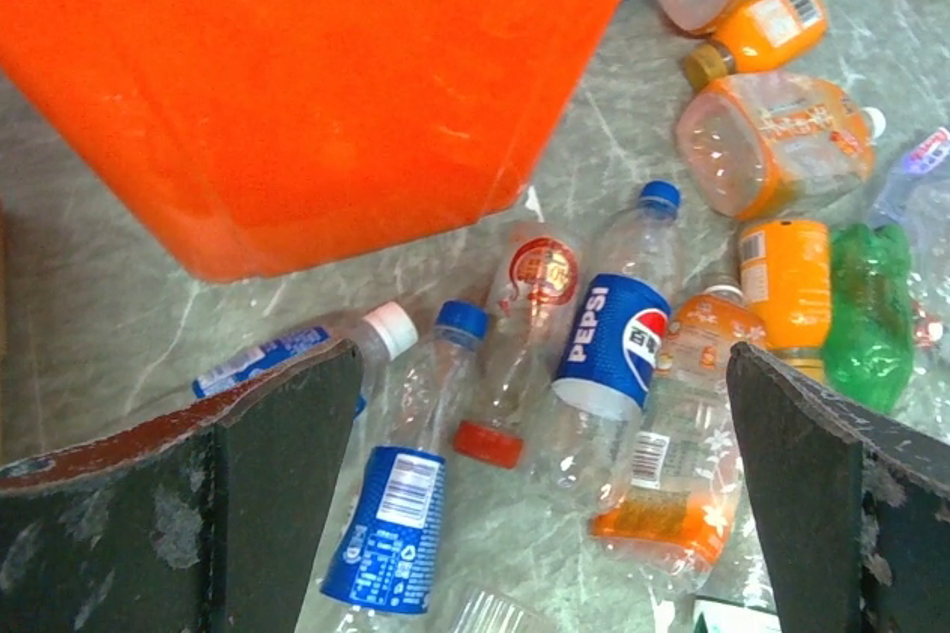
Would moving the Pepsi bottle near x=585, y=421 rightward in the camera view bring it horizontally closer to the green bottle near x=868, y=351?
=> yes
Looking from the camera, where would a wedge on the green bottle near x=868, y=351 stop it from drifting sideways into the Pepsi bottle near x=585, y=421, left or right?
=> left
